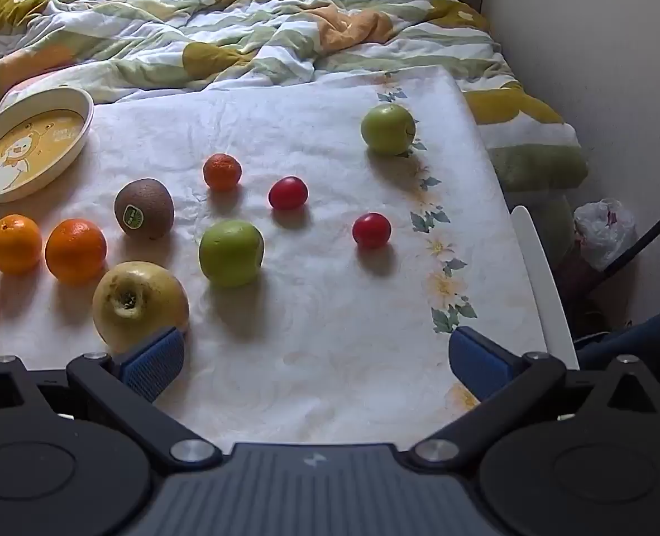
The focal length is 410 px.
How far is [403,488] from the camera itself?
2.02 inches

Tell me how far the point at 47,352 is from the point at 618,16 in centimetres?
106.8

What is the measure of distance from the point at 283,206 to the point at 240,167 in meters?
0.07

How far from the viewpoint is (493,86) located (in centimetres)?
78.0

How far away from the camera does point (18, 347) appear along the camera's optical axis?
0.913 feet

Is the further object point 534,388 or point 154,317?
point 154,317

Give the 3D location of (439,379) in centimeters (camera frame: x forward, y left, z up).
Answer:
(28.8, -7.9, -8.1)

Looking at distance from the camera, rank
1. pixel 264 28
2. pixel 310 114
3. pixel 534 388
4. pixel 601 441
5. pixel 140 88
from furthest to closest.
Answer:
pixel 264 28 → pixel 140 88 → pixel 310 114 → pixel 534 388 → pixel 601 441

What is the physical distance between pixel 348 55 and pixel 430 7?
1.213 feet

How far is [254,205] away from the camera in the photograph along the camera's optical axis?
37.2 centimetres

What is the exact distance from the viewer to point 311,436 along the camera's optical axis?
0.866ft

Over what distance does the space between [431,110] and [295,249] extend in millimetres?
249

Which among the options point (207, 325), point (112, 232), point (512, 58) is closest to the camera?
point (207, 325)

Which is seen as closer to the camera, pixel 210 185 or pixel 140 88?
pixel 210 185

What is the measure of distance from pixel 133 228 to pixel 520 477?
335mm

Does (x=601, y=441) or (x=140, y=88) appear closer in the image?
(x=601, y=441)

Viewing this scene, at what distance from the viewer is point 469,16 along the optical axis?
1.00m

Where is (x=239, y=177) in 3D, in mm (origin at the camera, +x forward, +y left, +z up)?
(373, 83, 83)

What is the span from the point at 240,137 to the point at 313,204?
123 mm

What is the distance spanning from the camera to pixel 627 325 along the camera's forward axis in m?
0.72

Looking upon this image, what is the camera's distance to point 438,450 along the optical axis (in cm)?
6.0

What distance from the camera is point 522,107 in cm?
61.3

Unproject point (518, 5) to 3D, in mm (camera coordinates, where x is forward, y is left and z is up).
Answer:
(966, -577, 766)
